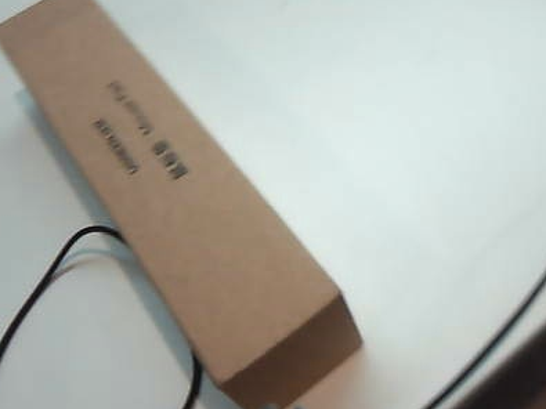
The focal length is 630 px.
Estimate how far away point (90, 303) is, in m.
0.362
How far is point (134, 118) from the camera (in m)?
0.346
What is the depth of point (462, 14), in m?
0.450
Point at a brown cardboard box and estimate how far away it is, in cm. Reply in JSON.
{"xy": [266, 319], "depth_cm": 27.3}
